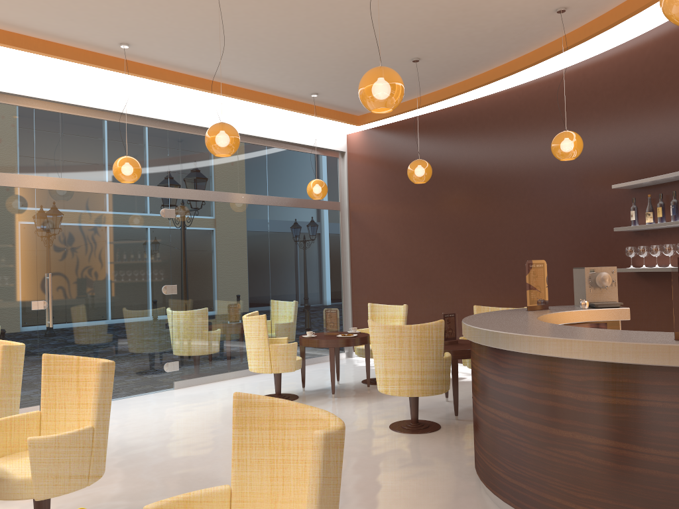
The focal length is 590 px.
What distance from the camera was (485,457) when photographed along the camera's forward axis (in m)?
3.70

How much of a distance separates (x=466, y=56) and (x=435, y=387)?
4.07 m

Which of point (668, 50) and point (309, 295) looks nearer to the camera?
point (668, 50)

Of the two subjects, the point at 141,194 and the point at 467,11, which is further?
the point at 141,194

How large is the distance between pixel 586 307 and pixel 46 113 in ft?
19.7

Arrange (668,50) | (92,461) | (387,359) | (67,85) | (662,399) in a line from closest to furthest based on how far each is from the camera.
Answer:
(662,399) < (92,461) < (387,359) < (668,50) < (67,85)

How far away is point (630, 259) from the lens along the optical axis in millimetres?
6215

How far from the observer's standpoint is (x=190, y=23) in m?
5.89

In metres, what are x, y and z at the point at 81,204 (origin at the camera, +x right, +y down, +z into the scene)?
(-3.03, -0.59, 6.90)

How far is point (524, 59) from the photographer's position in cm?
706

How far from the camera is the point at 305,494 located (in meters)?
2.09

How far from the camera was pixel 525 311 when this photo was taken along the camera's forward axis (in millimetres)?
4799

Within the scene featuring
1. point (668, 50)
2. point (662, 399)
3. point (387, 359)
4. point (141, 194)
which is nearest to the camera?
point (662, 399)

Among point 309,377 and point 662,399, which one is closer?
point 662,399

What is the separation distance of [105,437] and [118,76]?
5.02 metres

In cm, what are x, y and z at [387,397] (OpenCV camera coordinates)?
(55, 165, 679)

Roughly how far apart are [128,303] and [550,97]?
5.76 meters

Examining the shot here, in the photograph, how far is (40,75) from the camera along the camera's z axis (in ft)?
21.5

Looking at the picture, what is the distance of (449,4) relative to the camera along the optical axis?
5643 mm

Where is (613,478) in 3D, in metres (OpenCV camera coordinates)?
(1.32, 1.08, 2.84)

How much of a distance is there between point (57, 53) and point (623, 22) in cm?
587

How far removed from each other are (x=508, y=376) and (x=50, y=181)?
5569mm

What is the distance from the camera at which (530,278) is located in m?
4.84
